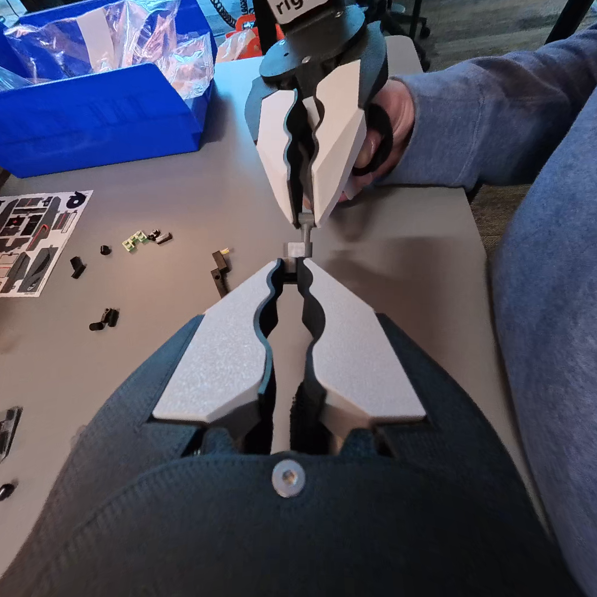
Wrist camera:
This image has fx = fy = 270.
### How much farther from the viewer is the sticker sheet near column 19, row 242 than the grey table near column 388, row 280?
74 mm

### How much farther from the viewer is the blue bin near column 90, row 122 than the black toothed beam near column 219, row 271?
43 mm

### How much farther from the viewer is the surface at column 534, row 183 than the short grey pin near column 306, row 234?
54 mm

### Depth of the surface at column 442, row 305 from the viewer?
224 mm

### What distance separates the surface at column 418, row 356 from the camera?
80 mm

